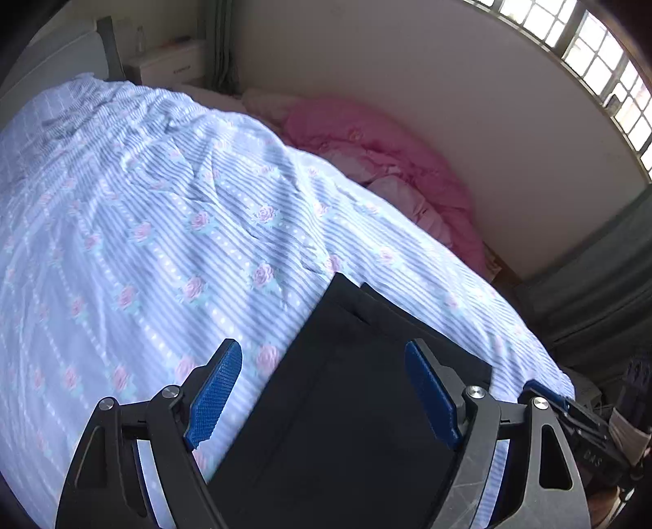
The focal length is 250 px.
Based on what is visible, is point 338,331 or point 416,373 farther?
point 338,331

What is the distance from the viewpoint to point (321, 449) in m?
0.16

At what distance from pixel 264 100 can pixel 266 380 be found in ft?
4.06

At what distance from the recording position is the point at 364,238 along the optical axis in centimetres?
25.9

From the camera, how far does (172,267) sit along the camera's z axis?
0.653 ft

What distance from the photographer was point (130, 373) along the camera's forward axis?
0.15 metres

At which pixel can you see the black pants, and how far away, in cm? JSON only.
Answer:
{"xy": [342, 407], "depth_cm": 17.7}

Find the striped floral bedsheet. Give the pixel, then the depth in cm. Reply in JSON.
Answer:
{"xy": [143, 228], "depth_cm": 20.9}

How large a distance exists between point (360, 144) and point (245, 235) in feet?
2.40

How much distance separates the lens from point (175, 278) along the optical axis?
0.20 metres

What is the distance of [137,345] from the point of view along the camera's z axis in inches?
6.36

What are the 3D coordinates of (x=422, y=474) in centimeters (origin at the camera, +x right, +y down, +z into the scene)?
(9.2, 18.1, 15.8)

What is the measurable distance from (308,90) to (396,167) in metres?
0.63

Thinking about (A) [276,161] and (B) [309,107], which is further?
(B) [309,107]

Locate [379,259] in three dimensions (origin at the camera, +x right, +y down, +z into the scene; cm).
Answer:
(5.9, -1.7, 25.2)

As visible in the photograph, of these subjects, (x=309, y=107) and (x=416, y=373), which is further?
(x=309, y=107)

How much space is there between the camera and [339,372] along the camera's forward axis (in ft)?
0.62

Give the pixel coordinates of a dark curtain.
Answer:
(603, 277)

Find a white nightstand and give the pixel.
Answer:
(171, 65)

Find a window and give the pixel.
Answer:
[591, 53]

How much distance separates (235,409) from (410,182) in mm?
858

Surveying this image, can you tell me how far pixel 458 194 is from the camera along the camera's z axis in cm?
84.3
